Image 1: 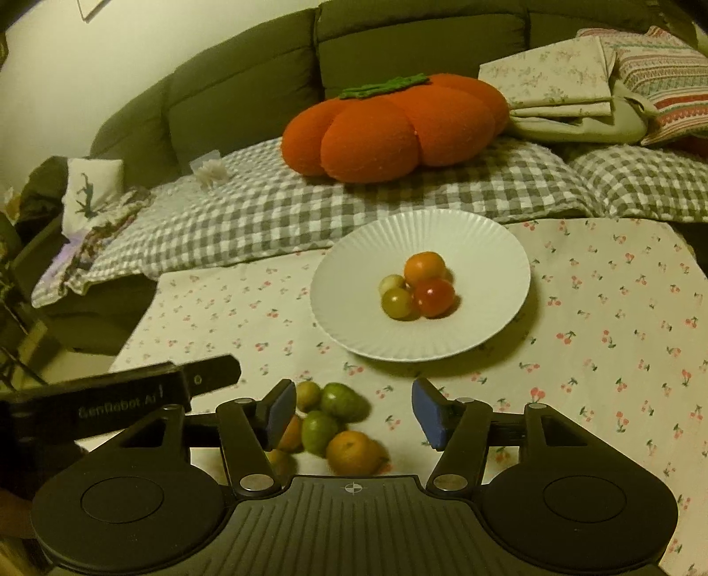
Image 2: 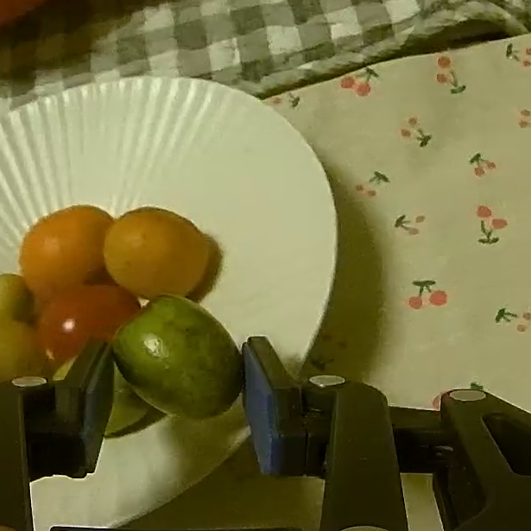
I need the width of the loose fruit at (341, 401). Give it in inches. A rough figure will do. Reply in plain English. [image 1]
The span of the loose fruit at (341, 401) from edge to edge is 1 inch.

